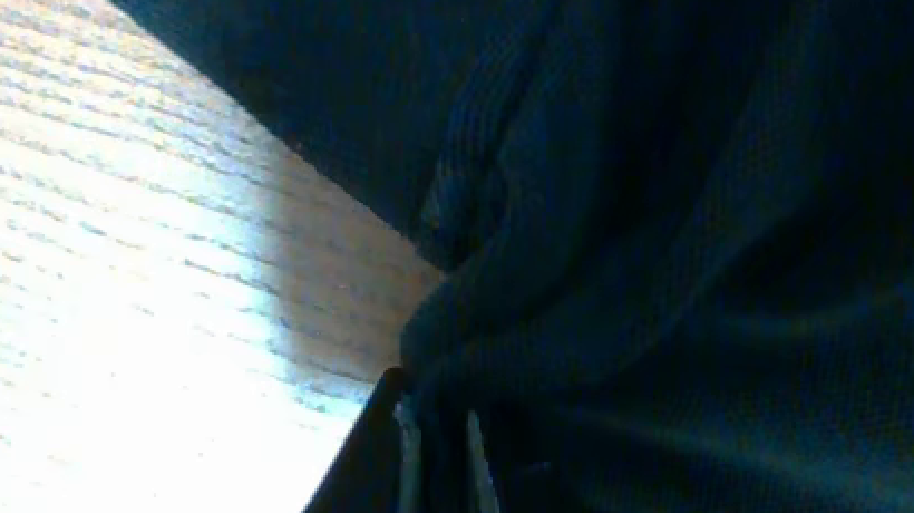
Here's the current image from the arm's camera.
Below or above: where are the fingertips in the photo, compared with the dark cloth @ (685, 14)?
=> The fingertips appear below the dark cloth @ (685, 14) in the photo.
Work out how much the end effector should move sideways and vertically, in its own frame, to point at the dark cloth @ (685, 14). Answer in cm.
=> It's 3.1 centimetres to the right and 4.7 centimetres up.
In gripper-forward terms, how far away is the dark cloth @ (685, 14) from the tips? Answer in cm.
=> I'd say 1.9 centimetres.
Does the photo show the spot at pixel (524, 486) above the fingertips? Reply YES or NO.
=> NO.
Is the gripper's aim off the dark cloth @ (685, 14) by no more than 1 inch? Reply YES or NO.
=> NO
